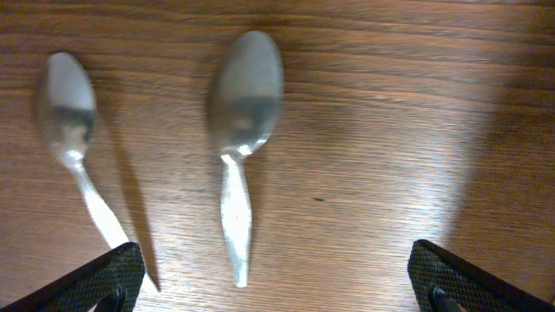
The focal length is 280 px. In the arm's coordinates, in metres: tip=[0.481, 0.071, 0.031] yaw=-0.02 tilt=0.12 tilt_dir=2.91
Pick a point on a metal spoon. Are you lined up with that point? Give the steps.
Metal spoon: pixel (66, 105)
Spot straight below the gripper: (286, 196)
Offset right in the image ≈ -0.090 m
Offset up in the image ≈ 0.041 m
Image right, in the arm's axes = (cos(yaw), sin(yaw)) = (cos(-0.02), sin(-0.02)) = (1.000, -0.020)
Image up, in the arm's axes = (-sin(yaw), cos(yaw)) = (0.020, 1.000)
Move = offset right × image right + offset up × image up = -0.090 × (1.000, -0.020) + 0.041 × (0.020, 1.000) = (-0.089, 0.043) m
New position = tip + move = (0.481, 0.071) + (-0.089, 0.043) = (0.392, 0.114) m
Distance to move = √((-0.089)² + 0.043²) = 0.099 m
Lined up (within 0.02 m)? 0.099 ≥ 0.02, so no
